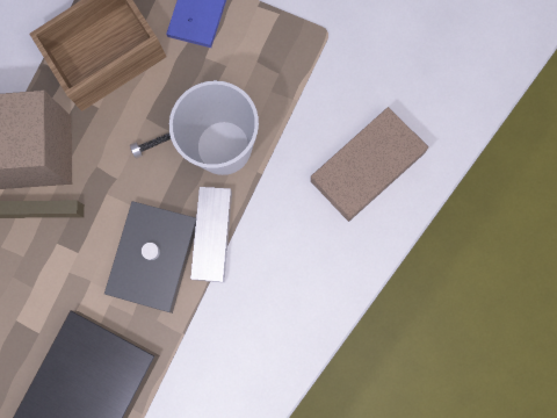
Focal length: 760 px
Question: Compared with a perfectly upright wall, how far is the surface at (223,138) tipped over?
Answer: 90°

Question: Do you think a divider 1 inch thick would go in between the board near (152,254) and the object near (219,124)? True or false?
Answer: True

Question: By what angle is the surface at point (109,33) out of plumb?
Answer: 90°

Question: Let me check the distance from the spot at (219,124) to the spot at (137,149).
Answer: 3 inches

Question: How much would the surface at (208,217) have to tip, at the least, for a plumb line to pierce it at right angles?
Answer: 0°

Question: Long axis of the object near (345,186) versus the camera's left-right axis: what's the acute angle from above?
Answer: 42°

